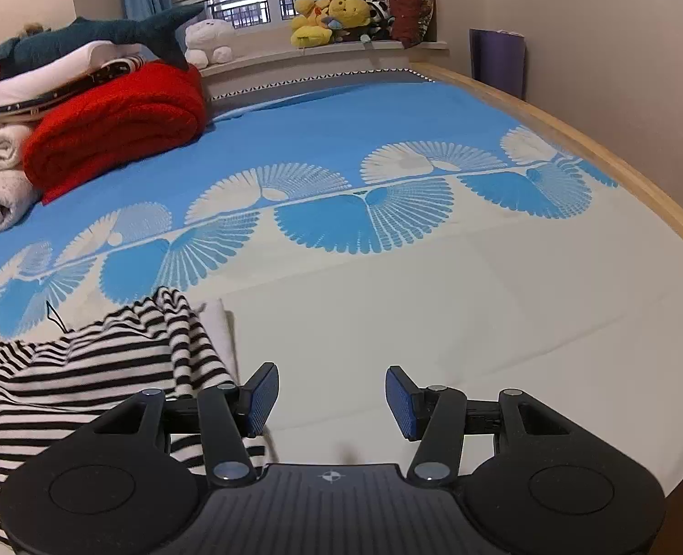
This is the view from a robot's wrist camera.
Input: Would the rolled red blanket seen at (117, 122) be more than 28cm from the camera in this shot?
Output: Yes
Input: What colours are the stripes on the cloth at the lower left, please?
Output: The stripes are black and white.
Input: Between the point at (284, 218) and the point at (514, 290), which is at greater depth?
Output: The point at (284, 218)
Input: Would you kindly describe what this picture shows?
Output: A two-fingered black gripper is held over a bed with a blue and white patterned sheet, with a striped cloth at the lower left, a stack of bedding at the upper left and soft toys on a ledge by the window.
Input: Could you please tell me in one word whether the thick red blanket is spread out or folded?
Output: Folded
